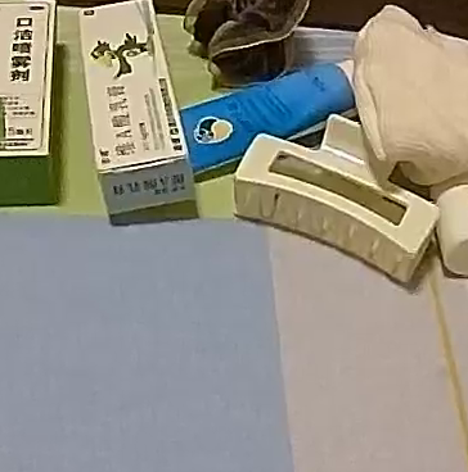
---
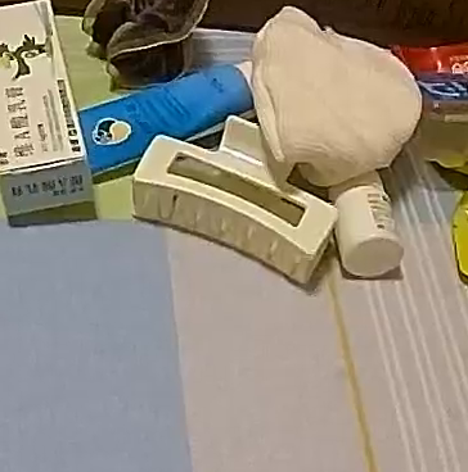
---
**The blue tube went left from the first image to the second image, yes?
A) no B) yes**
B

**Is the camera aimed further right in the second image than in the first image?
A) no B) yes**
B

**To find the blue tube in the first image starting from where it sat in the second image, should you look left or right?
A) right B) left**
A

